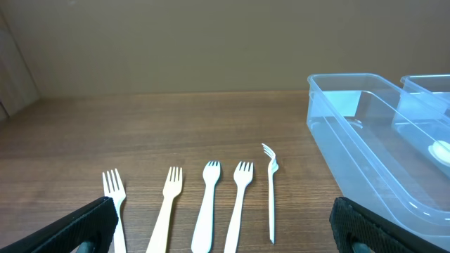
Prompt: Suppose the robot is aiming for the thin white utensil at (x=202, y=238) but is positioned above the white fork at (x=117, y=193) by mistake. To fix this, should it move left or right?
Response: right

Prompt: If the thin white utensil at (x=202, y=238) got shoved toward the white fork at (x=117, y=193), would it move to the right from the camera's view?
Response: no

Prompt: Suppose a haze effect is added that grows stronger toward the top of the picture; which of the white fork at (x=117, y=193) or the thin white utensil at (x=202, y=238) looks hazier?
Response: the white fork

